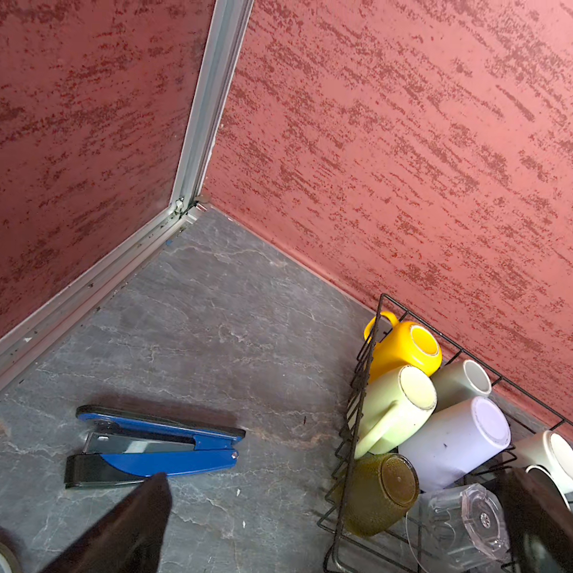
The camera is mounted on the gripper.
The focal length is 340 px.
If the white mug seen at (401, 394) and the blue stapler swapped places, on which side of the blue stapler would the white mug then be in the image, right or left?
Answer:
left
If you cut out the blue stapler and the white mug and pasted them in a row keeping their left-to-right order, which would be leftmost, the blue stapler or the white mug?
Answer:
the blue stapler
